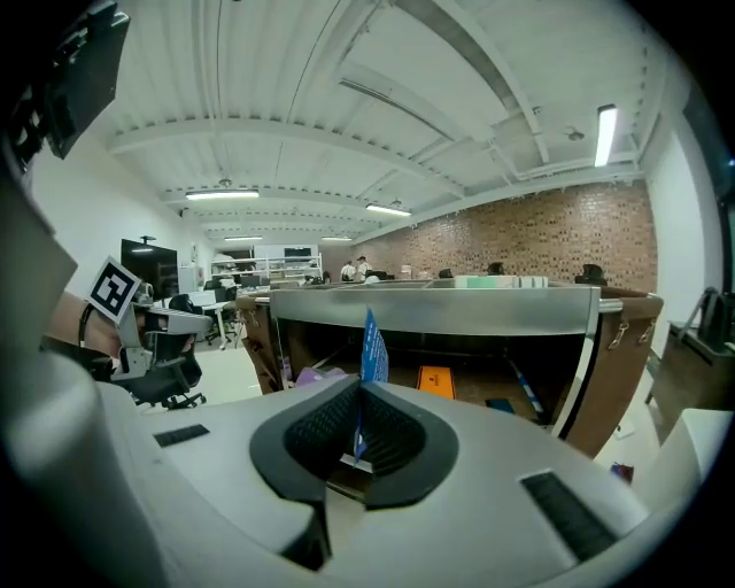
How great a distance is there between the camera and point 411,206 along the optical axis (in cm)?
393.6

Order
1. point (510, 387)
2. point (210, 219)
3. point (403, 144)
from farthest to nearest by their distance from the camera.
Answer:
1. point (210, 219)
2. point (403, 144)
3. point (510, 387)

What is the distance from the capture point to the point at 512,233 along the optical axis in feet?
8.27

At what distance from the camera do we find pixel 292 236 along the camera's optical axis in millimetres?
4434

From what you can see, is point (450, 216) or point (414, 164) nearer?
point (414, 164)

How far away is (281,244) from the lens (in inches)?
171.80

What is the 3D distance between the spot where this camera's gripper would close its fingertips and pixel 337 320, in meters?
0.28

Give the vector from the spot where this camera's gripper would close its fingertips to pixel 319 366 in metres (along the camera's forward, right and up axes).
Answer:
(0.513, -0.167, -0.230)

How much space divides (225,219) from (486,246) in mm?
5837

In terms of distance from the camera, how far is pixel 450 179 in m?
2.81

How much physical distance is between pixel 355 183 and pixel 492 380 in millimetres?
3513

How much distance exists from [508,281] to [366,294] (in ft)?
1.18

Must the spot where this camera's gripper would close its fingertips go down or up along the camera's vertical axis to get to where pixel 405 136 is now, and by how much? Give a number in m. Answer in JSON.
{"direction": "up", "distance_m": 2.085}

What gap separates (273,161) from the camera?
2.00 m

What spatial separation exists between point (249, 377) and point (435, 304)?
7.158 ft

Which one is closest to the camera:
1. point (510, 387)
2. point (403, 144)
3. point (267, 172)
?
point (510, 387)

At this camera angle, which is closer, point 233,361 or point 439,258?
point 233,361

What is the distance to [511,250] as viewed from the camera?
2.57m

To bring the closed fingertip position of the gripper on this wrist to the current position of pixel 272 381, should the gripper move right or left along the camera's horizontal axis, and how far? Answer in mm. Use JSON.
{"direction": "left", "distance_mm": 362}

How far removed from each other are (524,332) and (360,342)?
28.44 inches

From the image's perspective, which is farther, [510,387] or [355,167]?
[355,167]

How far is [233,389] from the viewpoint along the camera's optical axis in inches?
53.66

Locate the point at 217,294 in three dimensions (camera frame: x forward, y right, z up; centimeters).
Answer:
(265.3, -275.1, -3.5)

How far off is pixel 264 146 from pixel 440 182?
2875mm

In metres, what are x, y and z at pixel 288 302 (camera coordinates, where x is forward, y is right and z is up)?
(0.436, -0.203, -0.026)

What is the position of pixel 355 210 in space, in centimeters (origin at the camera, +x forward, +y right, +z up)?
(421.1, -25.8, 211.3)

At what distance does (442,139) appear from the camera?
1749 millimetres
